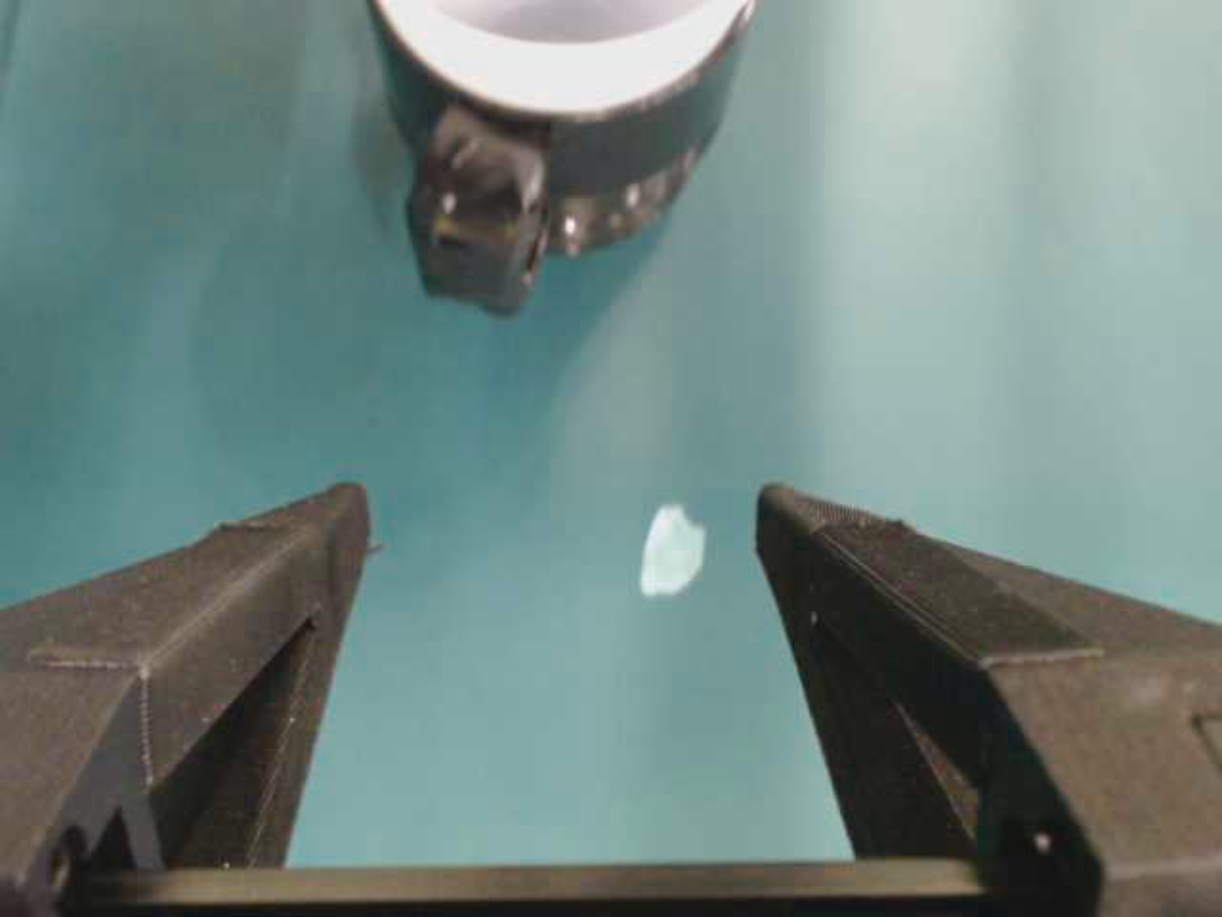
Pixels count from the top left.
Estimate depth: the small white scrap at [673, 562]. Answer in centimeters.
I'd say 25.1 cm.
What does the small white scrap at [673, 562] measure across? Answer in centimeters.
That'd be about 1.2 cm.
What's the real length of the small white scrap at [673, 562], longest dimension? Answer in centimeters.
Estimated 1.9 cm.
